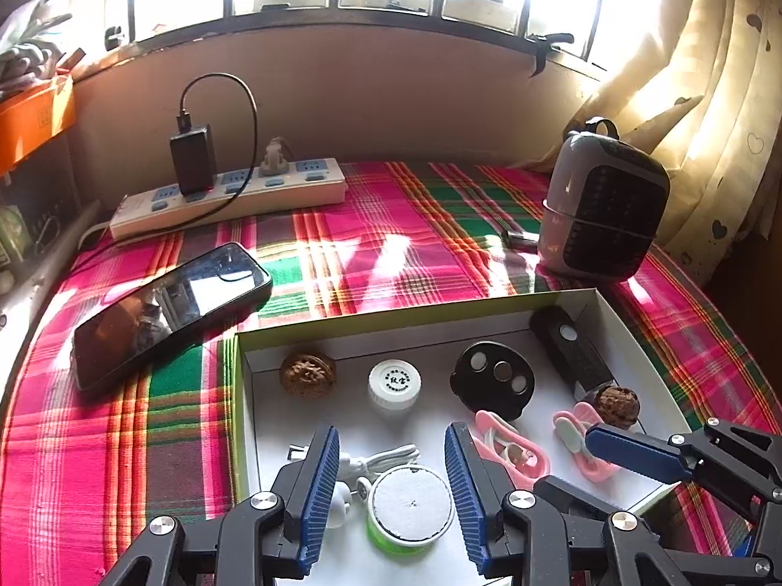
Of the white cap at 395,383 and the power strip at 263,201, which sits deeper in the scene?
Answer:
The power strip
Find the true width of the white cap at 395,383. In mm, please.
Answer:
28 millimeters
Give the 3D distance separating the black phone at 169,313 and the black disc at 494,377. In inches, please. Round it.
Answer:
8 inches
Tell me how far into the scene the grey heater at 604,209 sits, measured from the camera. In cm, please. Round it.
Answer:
23 centimeters
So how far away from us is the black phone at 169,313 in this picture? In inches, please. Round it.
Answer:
8 inches
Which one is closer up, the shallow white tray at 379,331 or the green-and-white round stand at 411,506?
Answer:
The green-and-white round stand
